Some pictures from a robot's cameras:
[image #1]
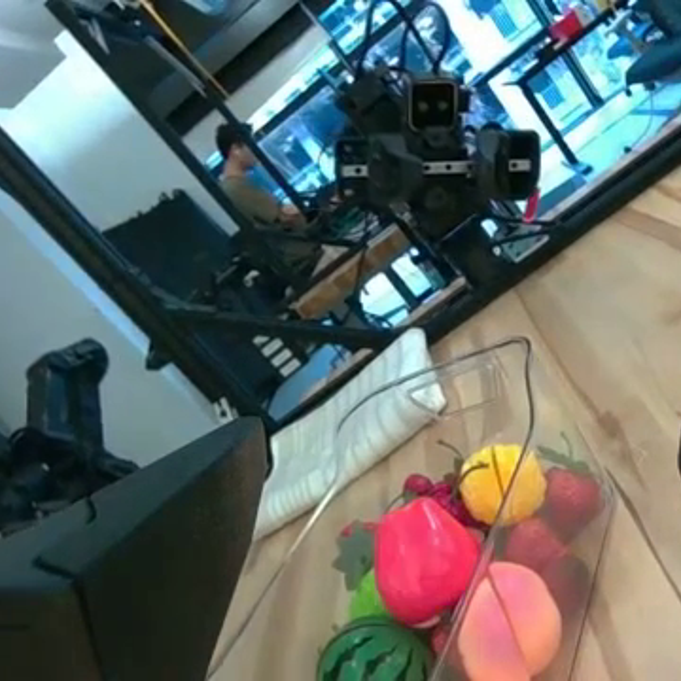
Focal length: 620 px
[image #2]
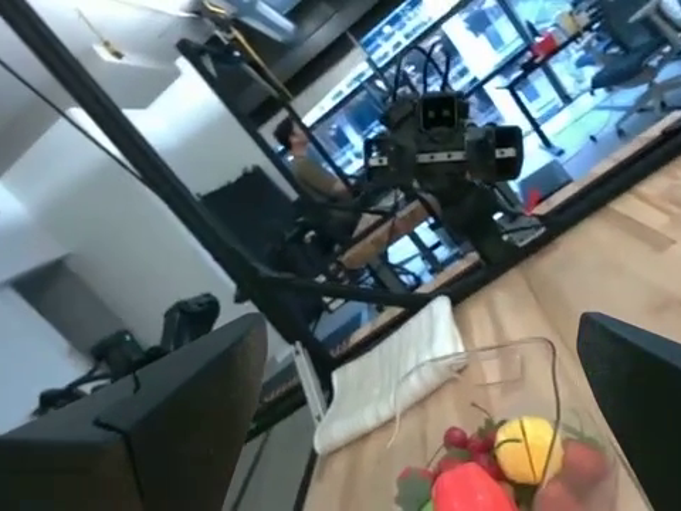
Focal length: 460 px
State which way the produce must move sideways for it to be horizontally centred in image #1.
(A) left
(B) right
(A) left
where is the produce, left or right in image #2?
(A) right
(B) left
(A) right
